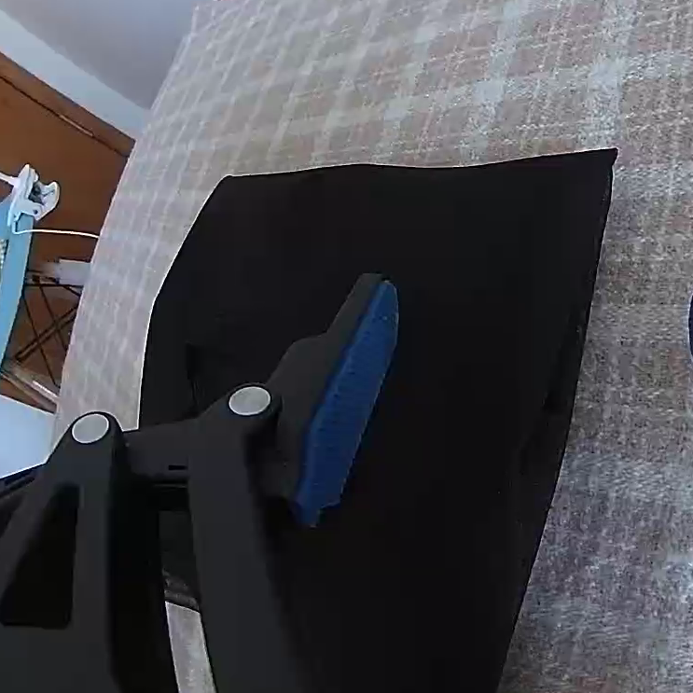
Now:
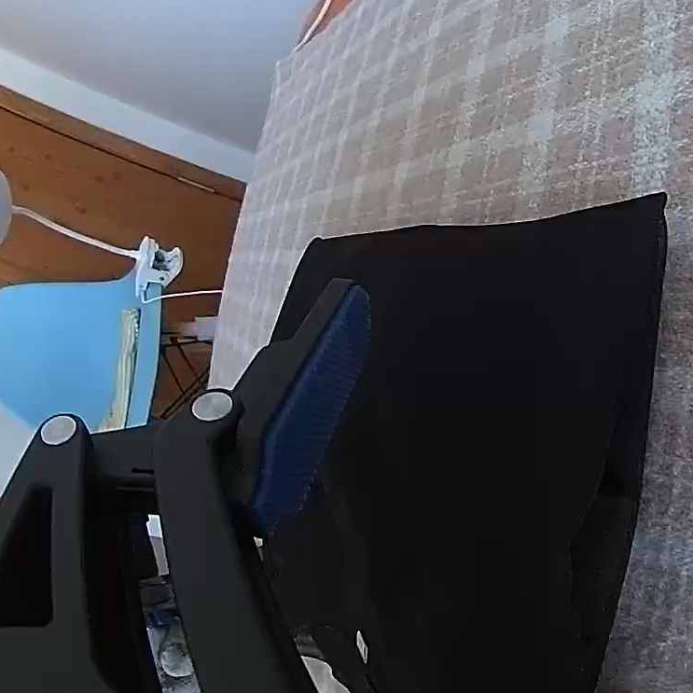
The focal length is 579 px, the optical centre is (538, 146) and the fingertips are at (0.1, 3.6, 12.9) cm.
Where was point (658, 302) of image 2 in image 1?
[599, 247]
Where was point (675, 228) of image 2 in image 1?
[618, 185]
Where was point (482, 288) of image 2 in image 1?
[424, 225]
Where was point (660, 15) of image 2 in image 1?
[620, 10]
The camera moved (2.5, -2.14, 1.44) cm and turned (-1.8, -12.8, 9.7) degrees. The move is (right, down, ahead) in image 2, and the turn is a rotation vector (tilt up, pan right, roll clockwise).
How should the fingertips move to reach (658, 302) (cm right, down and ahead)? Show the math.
Same point in image 1: (599, 247)
Lens distortion: small
With the camera's turn undone = (599, 247) rotated by (1.8, 12.8, -9.7) degrees = (750, 210)
Parallax in x = 750 - 658 = 92 px
Pixels from centre = 750 - 538 = 212 px
Depth = (focal length * move right - pixels from centre * move ahead) / parallax = (579 * 2.5 - 212 * 1.44) / 92 = (1447.5 - 305.28) / 92 = 1142.22 / 92 = 12.4 cm
Right of the camera: about 2.7 cm
Down from the camera: about 3.5 cm
From the fingertips = (right, down, depth) - fingertips = (2.7, 3.5, 12.4) - (0.1, 3.6, 12.9) = (2.6, -0.1, -0.5) cm
If I closed now, would that point be between the fingertips? maybe
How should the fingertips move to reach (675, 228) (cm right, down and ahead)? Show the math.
Same point in image 1: (618, 185)
Lens distortion: small
With the camera's turn undone = (618, 185) rotated by (1.8, 12.8, -9.7) degrees = (760, 142)
Parallax in y = 142 - 228 = -86 px
Pixels from centre = 142 - 146 = -4 px
Depth = (focal length * move down - pixels from centre * move ahead) / parallax = (579 * (-2.14) - (-4) * 1.44) / (-86) = (-1239.06 - (-5.76)) / (-86) = -1233.3 / (-86) = 14.3 cm
Right of the camera = (x - centre x) * depth / focal length = (675 - 538) * 14.3 / 579 = 3.4 cm
Down from the camera = (y - centre y) * depth / focal length = (228 - 146) * 14.3 / 579 = 2.0 cm
From the fingertips = (right, down, depth) - fingertips = (3.4, 2.0, 14.3) - (0.1, 3.6, 12.9) = (3.3, -1.6, 1.4) cm
If I closed now, would that point be between the fingertips? no
